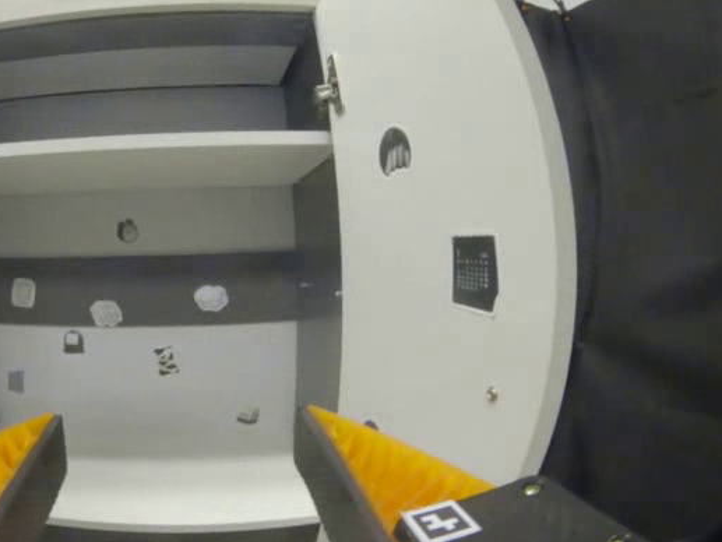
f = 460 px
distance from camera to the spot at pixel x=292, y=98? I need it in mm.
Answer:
568 millimeters, roughly.
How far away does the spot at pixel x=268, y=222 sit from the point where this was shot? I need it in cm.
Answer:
Around 65 centimeters.
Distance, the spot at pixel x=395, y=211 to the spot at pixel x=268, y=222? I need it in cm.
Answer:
38 centimeters or so.
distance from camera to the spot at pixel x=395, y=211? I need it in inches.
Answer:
I'd estimate 12 inches.
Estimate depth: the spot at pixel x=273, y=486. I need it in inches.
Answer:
The spot at pixel x=273, y=486 sits about 19 inches away.
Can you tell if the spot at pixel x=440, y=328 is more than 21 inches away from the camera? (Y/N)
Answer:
N.
